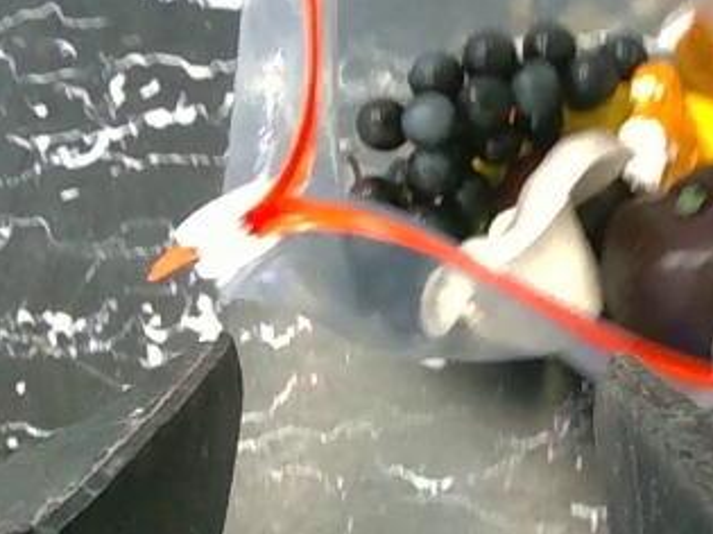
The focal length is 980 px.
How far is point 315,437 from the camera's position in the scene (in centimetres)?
42.6

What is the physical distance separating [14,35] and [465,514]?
37.7cm

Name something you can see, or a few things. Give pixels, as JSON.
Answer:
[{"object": "dark purple round fruit", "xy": [689, 254]}]

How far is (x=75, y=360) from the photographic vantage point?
19.01 inches

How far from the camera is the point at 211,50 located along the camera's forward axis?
0.516 m

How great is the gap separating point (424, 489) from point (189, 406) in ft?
0.959

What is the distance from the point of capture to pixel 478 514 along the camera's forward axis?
0.391 m

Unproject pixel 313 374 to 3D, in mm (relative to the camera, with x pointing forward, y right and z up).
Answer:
(436, -18, -47)

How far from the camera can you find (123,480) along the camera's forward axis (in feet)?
0.326

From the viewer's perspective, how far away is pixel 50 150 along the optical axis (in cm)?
53.2

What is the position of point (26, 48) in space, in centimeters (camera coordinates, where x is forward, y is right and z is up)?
(56.3, -18.5, 12.3)

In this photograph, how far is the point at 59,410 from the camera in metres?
0.477

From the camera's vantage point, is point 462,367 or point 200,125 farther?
point 200,125

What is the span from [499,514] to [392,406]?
65mm

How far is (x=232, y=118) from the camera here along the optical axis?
48.2 centimetres
